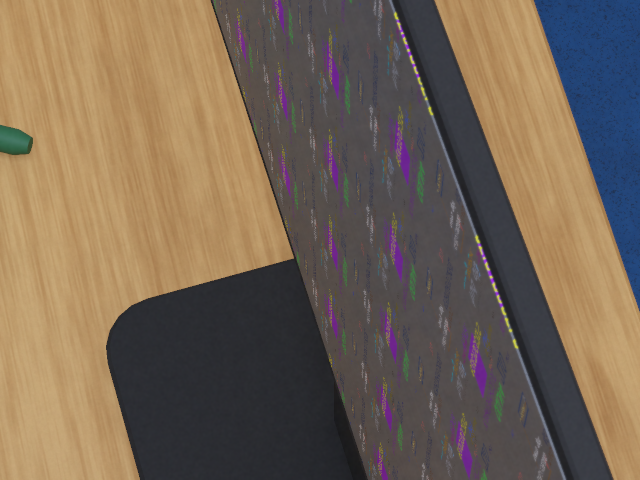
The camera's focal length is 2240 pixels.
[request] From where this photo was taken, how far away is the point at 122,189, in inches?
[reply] 41.9
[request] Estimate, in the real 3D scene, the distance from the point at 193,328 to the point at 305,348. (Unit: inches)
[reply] 2.1
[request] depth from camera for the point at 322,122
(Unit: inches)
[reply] 27.7
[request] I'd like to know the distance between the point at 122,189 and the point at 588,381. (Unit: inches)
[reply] 9.4
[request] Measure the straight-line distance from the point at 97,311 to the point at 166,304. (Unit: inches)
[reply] 1.3
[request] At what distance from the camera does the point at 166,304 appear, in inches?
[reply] 40.5
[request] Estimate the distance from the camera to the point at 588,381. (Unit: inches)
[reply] 40.3
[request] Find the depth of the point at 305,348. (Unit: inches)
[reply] 40.1
